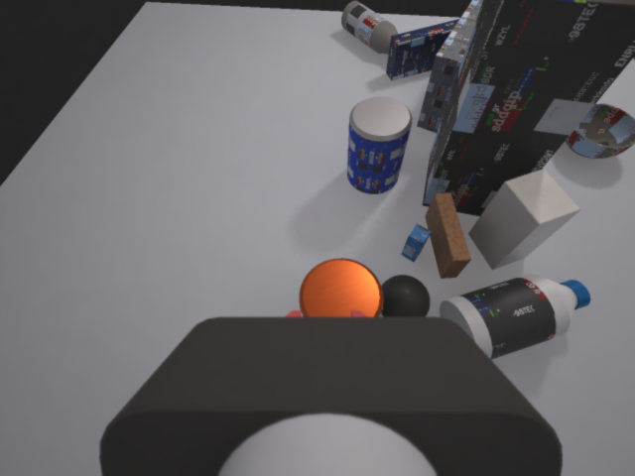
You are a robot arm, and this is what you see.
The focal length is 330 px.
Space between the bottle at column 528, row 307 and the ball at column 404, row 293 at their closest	0.012m
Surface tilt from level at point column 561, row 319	39 degrees
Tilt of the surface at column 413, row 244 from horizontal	89 degrees
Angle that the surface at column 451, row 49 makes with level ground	0 degrees
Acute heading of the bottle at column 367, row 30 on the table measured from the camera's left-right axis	55 degrees
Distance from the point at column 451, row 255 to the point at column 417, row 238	0.041m
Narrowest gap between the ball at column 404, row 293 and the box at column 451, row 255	0.037m
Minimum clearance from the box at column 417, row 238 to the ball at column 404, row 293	0.035m
